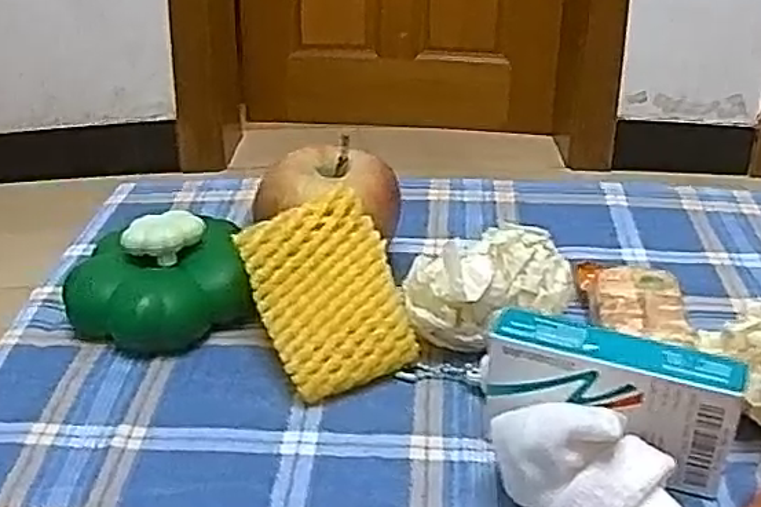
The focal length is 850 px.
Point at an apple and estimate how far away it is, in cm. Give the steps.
Pixel: (303, 175)
Edge pixels: (264, 172), (399, 192)
Apparent size = √((399 − 264)² + (192 − 172)²) = 136 px
Physical size ≈ 6.3 cm
Depth = focal length × physical size / apparent size = 850 × 6.3 / 136 = 39.4 cm
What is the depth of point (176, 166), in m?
1.837
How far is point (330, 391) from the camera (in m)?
0.324
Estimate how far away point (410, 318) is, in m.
0.340
